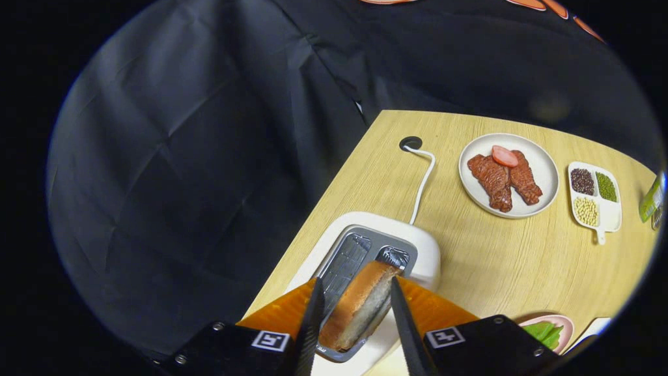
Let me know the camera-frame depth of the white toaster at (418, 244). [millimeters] I'd say 163 mm.
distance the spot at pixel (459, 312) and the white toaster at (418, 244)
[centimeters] They're about 9.1 cm apart.
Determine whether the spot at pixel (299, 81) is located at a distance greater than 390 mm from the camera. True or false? True.
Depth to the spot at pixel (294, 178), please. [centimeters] Roughly 83.8 cm from the viewpoint.
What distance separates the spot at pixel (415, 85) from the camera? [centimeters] Its depth is about 61.1 cm.
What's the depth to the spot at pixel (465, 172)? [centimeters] Estimated at 34.2 cm.
